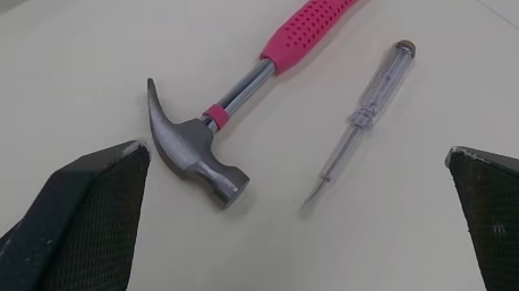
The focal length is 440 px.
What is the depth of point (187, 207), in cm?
20.9
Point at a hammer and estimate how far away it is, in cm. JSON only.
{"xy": [183, 143], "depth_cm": 21.1}
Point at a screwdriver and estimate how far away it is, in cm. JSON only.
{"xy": [386, 80], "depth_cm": 25.8}
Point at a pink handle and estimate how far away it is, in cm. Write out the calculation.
Pixel: (301, 33)
Edge pixels: (305, 4), (329, 28)
Size in pixels = √((329 - 305)² + (28 - 4)²) = 34 px
True size ≈ 2.1 cm
Depth = focal length × true size / size in pixels = 440 × 2.1 / 34 = 27.2 cm
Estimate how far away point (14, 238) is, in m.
0.061
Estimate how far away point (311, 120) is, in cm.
24.3
